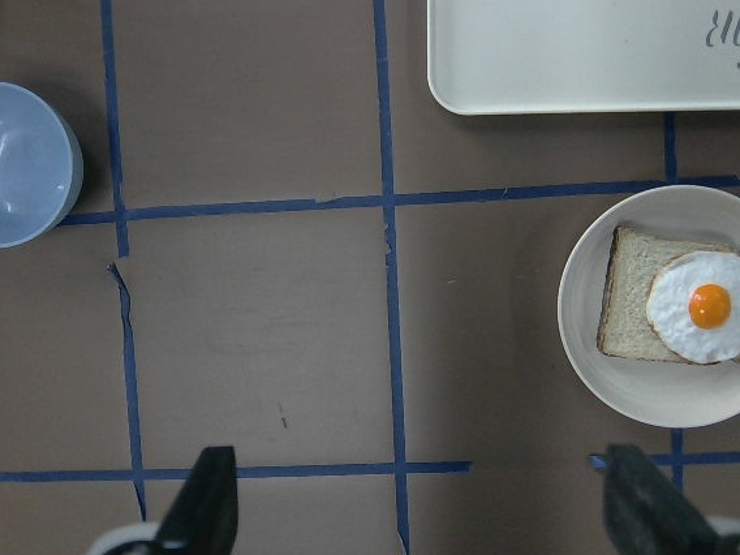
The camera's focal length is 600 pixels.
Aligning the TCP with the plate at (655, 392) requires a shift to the right.
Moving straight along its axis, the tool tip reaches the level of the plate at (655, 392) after 34.3 centimeters.
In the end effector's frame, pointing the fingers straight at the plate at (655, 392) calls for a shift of 23.2 centimeters right and 10.6 centimeters down.
